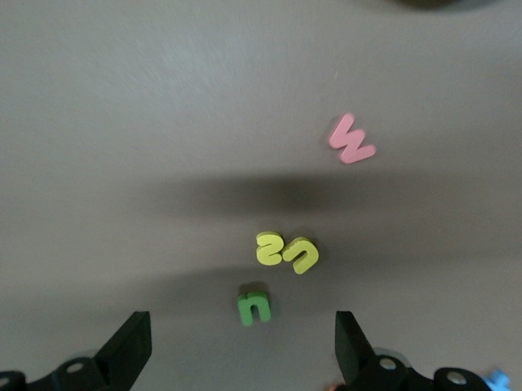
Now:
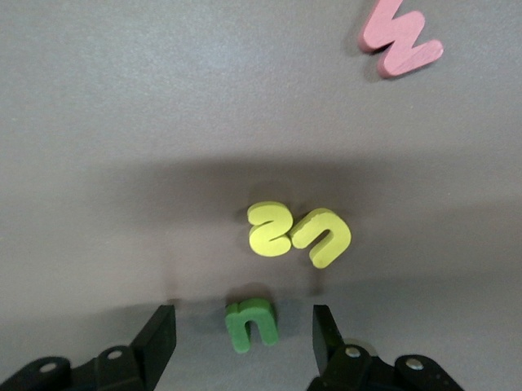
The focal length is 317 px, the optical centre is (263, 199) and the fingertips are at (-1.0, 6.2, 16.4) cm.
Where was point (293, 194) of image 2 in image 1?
[284, 227]
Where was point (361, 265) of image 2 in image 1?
[325, 273]
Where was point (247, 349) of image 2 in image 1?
[250, 324]
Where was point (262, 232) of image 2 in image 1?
[264, 250]
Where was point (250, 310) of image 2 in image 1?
[254, 298]
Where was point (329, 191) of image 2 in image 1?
[306, 226]
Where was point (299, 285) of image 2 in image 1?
[285, 283]
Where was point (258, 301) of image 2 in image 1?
[259, 292]
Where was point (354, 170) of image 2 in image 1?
[323, 213]
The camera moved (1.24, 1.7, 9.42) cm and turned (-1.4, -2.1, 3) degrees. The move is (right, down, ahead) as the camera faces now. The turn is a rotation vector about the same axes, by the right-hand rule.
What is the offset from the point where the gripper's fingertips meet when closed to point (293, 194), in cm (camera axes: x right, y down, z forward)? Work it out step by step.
Same point in image 1: (284, 227)
Lens distortion: small
Without the rotation = (284, 227) rotated by (1.4, 2.1, -3) degrees = (297, 218)
Disparity in y = 218 - 194 = 24 px
Pixels from centre = 218 - 199 = 19 px
Depth = (focal length * move down - pixels from centre * move ahead) / disparity = (317 * 1.7 - 19 * 9.42) / 24 = (538.9 - 178.98) / 24 = 359.92 / 24 = 15.0 cm
Right of the camera = (x - centre x) * depth / focal length = (293 - 263) * 15.0 / 317 = 1.4 cm
Down from the camera = (y - centre y) * depth / focal length = (194 - 199) * 15.0 / 317 = -0.2 cm
From the fingertips = (right, down, depth) - fingertips = (1.4, -0.2, 15.0) - (-1.0, 6.2, 16.4) = (2.4, -6.4, -1.4) cm
Between the fingers? no
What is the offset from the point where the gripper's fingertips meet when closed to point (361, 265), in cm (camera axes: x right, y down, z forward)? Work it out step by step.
Same point in image 1: (325, 273)
Lens distortion: small
Without the rotation = (325, 273) rotated by (1.4, 2.1, -3) degrees = (340, 262)
Disparity in x = 340 - 361 = -21 px
Pixels from centre = 340 - 263 = 77 px
Depth = (focal length * move right - pixels from centre * move ahead) / disparity = (317 * 1.24 - 77 * 9.42) / (-21) = (393.08 - 725.34) / (-21) = -332.26 / (-21) = 15.8 cm
Right of the camera = (x - centre x) * depth / focal length = (361 - 263) * 15.8 / 317 = 4.9 cm
Down from the camera = (y - centre y) * depth / focal length = (265 - 199) * 15.8 / 317 = 3.3 cm
From the fingertips = (right, down, depth) - fingertips = (4.9, 3.3, 15.8) - (-1.0, 6.2, 16.4) = (5.9, -2.9, -0.6) cm
Between the fingers? no
